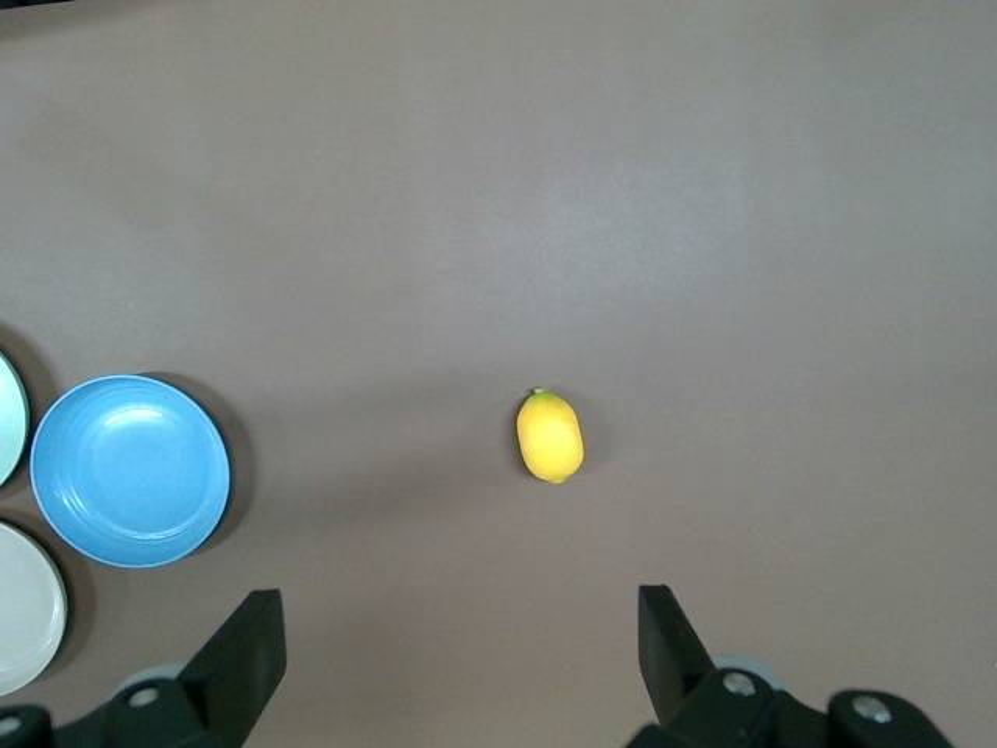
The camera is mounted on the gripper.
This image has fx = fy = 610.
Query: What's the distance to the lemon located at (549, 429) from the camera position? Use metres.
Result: 0.547 m.
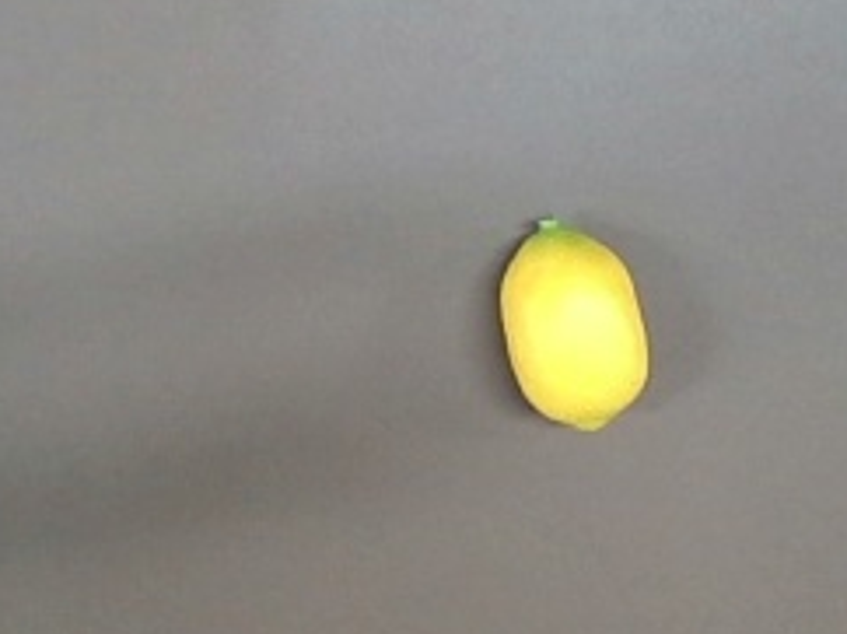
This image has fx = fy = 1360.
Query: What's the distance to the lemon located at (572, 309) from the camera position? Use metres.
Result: 0.553 m.
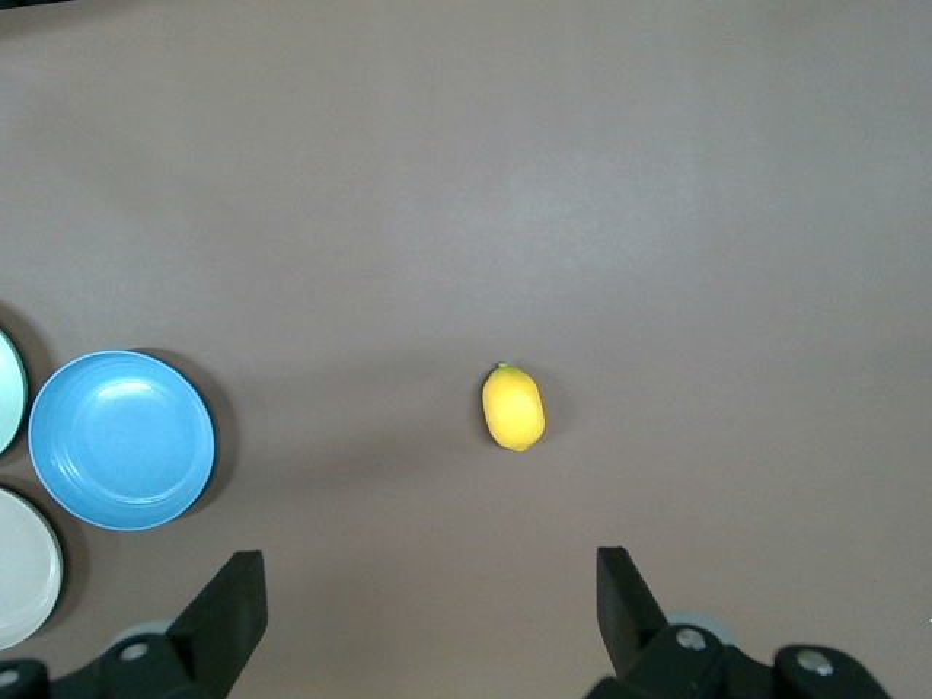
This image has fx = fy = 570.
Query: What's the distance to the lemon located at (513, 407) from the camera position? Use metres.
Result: 0.548 m.
